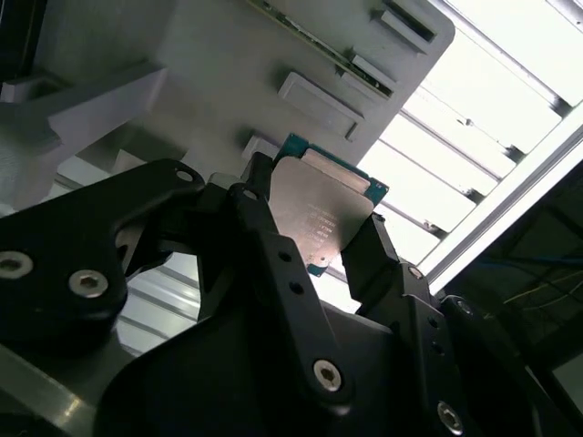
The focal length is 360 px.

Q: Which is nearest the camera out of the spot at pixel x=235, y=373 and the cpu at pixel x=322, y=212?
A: the spot at pixel x=235, y=373
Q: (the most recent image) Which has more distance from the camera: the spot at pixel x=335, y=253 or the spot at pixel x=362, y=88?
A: the spot at pixel x=362, y=88
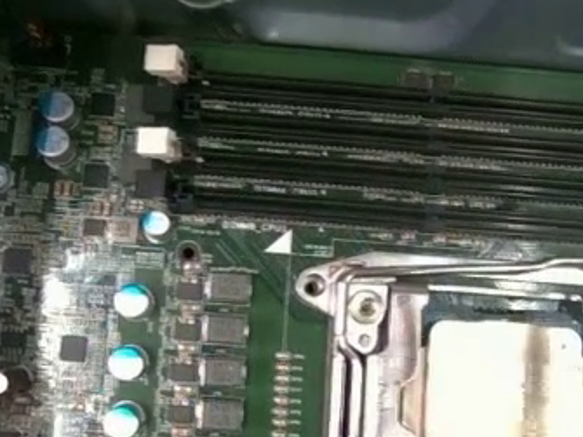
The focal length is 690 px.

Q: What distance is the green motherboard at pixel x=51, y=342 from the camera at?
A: 6.7 inches
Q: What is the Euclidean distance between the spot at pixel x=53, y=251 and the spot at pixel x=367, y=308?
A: 3.2 inches
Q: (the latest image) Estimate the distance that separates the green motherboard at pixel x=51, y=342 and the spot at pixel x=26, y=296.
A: 0.5 inches
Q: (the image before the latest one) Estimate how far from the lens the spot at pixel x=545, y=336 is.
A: 57.4 inches
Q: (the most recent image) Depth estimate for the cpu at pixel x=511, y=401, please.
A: 6.7 inches
